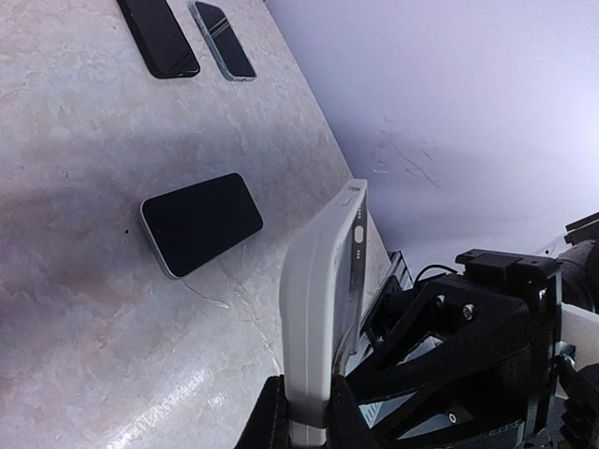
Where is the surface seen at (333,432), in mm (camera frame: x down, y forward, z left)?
(46, 64, -7)

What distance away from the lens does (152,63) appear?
0.300 m

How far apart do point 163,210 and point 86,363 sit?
13.7 centimetres

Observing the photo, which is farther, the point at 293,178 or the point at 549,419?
the point at 293,178

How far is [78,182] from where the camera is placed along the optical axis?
21.0cm

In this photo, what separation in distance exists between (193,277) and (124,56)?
23.8 centimetres

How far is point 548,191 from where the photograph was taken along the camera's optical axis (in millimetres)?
566

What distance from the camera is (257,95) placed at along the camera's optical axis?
47.2cm

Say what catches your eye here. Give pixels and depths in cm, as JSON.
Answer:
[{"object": "black-screened phone", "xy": [201, 223], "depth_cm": 29.2}, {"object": "case", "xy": [328, 290], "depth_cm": 6.8}]

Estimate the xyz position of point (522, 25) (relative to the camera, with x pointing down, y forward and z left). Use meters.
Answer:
(-0.412, 0.486, -0.458)

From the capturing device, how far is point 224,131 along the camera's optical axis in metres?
0.379

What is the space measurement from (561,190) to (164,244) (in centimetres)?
73.6

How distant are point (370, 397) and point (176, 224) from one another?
212 mm

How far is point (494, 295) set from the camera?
0.122m

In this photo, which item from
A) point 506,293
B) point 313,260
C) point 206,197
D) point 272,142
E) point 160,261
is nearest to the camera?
point 313,260

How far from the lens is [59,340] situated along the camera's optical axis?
0.537 feet

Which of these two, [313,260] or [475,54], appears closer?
[313,260]

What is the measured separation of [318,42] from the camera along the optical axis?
68.6cm
